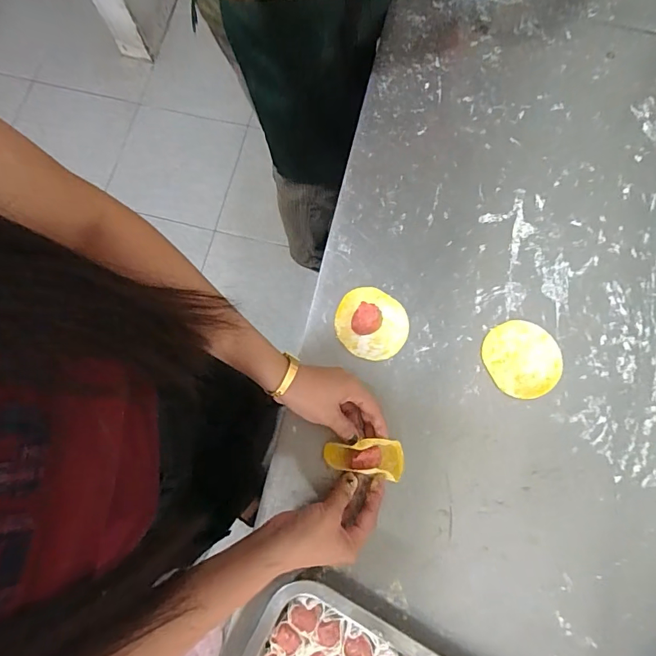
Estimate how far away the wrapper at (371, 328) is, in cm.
51.3
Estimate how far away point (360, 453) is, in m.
0.457
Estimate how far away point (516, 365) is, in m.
0.512
